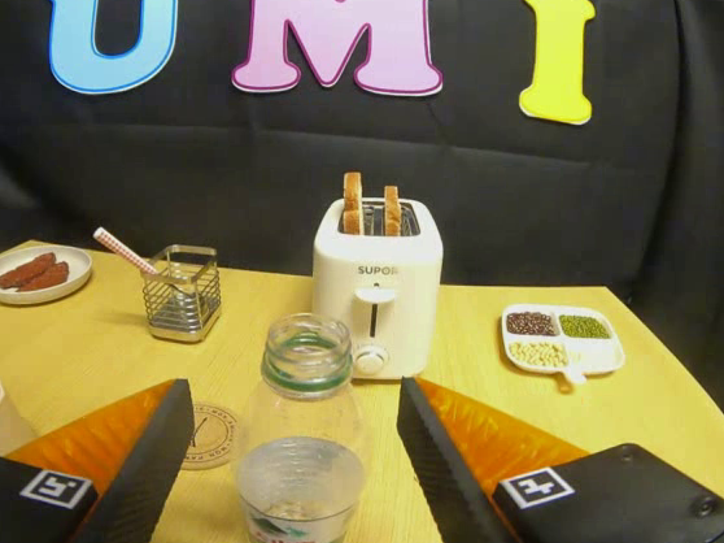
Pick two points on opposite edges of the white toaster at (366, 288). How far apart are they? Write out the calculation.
Actual size ≈ 11.1 cm
Edge pixels: (315, 287), (438, 290)
Size in pixels = √((438 - 315)² + (290 - 287)²) = 123 px
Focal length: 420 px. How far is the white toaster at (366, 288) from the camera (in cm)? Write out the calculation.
Distance = focal length · actual size / size in pixels = 420 · 11.1 / 123 = 37.9 cm
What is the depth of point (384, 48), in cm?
63.0
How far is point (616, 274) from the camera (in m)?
0.69
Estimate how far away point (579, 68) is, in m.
0.60
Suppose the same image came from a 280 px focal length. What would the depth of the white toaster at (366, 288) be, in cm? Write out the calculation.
Distance = focal length · actual size / size in pixels = 280 · 11.1 / 123 = 25.3 cm
